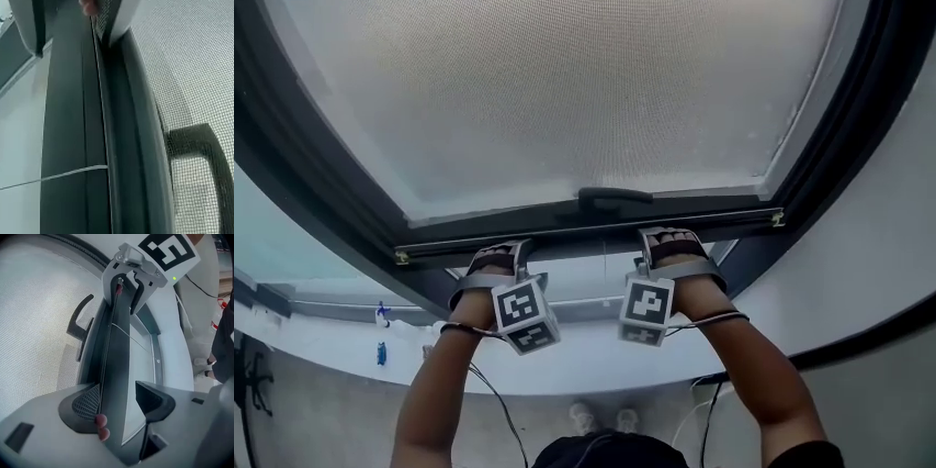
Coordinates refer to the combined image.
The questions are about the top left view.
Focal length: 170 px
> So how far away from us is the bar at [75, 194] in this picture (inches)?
4.6 in
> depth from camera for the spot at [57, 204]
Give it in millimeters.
121 mm
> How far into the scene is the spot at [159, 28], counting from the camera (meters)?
0.279 m
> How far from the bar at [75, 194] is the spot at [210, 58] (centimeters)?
22.4 cm
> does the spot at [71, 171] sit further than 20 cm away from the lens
no
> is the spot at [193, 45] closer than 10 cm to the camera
no
